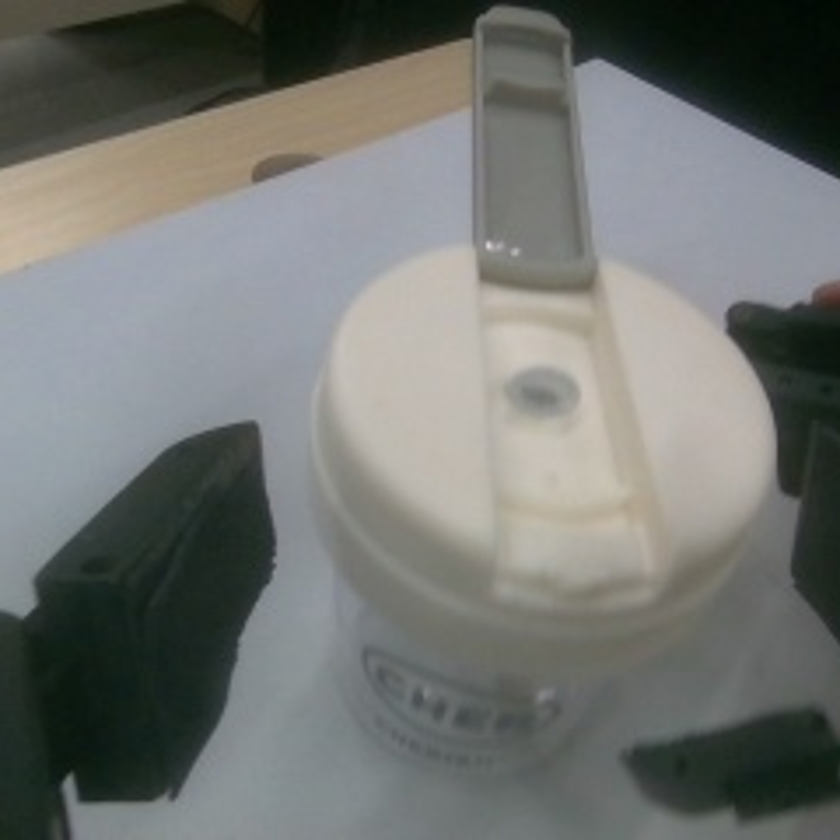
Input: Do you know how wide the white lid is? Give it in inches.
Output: About 2.9 inches, judging by the image.
